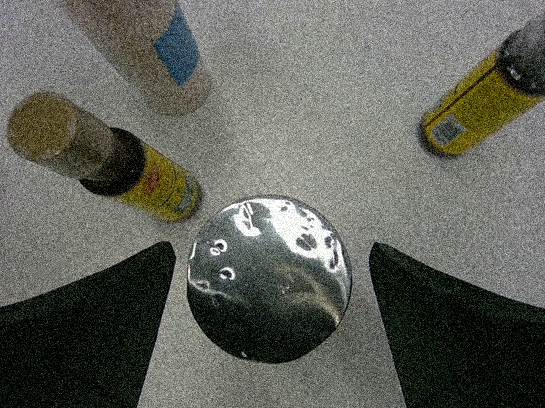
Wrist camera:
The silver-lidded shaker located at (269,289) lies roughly 4.1cm from the fingertips.
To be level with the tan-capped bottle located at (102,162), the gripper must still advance 2.3cm.
